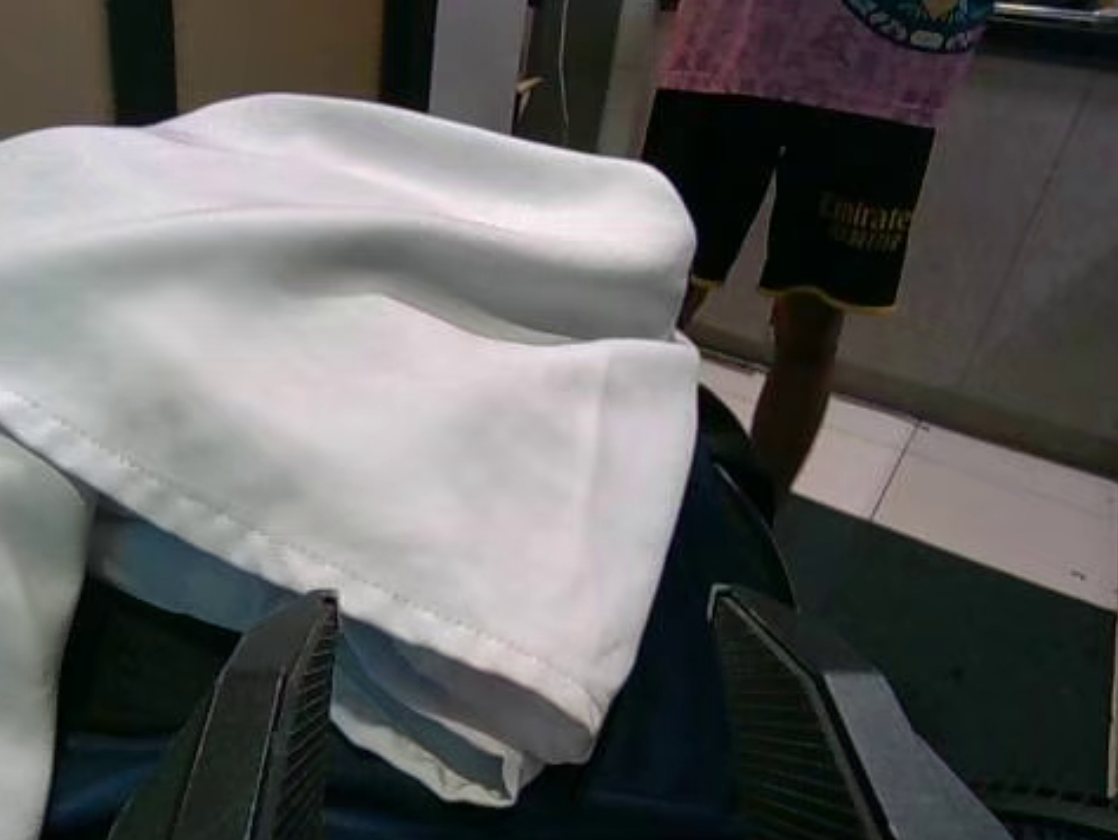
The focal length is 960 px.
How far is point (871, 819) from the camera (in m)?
0.073
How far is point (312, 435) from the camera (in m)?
0.177
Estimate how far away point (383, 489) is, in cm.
17.6
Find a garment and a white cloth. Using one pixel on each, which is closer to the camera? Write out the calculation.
Garment: at (857, 227), depth: about 103.0 cm
White cloth: at (354, 345), depth: about 19.7 cm
Comparison: 19.7 < 103.0
Closer: white cloth
